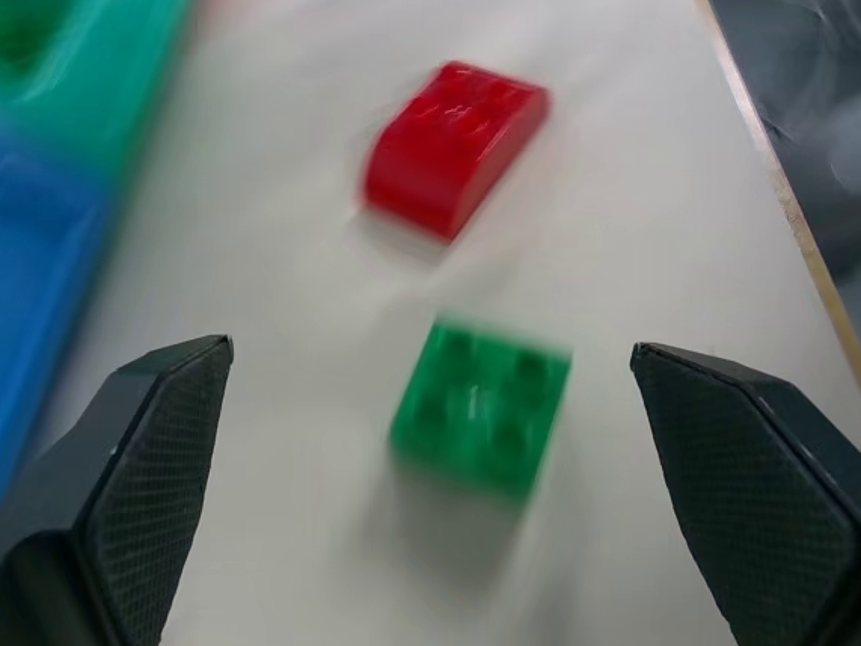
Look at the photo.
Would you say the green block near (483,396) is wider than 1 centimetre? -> yes
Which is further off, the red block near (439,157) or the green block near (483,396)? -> the red block
